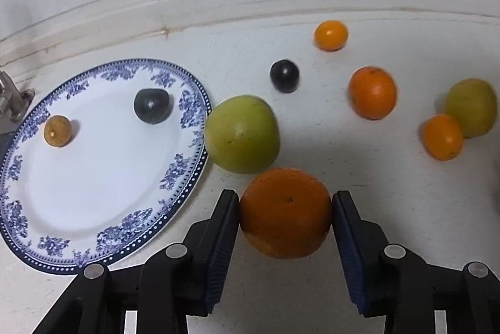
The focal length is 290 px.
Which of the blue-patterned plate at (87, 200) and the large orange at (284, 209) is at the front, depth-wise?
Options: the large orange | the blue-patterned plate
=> the large orange
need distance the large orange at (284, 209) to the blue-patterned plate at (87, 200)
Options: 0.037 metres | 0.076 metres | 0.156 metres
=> 0.156 metres
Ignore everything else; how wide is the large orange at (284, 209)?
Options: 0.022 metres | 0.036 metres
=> 0.036 metres
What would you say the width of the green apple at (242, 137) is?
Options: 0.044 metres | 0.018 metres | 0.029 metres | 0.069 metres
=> 0.044 metres
